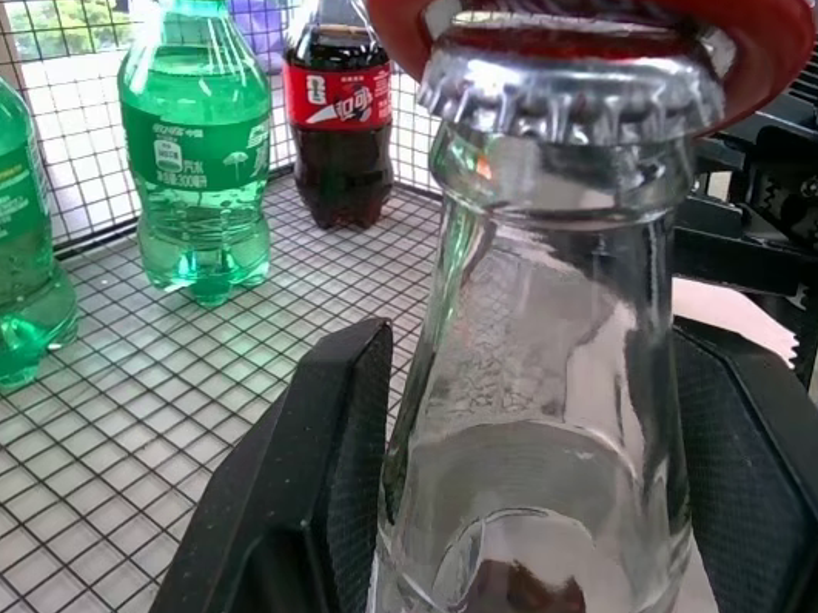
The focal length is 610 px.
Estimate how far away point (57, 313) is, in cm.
25.2
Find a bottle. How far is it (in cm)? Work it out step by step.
Location: (193, 82)
Opposite edges: (125, 131), (270, 111)
Apparent size = √((270 - 125)² + (131 - 111)²) = 146 px
Real size ≈ 6.0 cm
Distance = focal length · real size / apparent size = 610 · 6.0 / 146 = 25.1 cm
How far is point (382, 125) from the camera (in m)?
0.35
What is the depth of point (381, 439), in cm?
8.9
